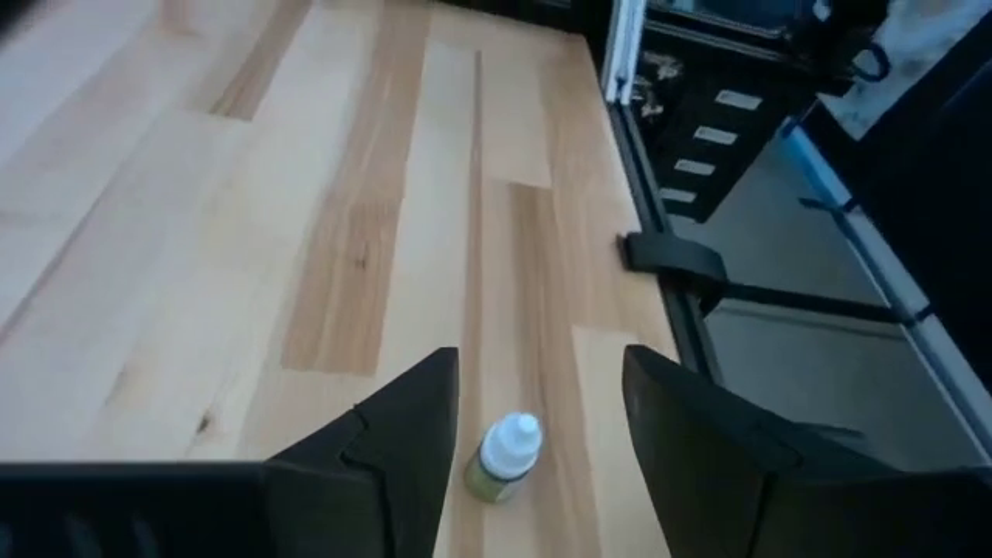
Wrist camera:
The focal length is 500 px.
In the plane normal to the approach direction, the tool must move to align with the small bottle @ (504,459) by 9 millimeters to the left and 51 millimeters down.
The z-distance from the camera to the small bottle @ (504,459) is 158 millimeters.
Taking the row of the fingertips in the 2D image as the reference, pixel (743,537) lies below it.
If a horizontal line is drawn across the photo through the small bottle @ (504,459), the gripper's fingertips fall above it.
